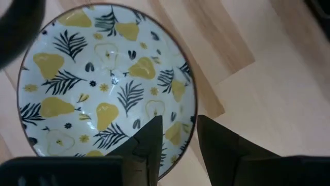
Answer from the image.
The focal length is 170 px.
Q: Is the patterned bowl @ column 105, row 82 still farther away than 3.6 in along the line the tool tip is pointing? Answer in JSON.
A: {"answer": false}
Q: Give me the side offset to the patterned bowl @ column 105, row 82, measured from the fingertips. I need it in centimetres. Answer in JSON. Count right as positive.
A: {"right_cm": -6.6}
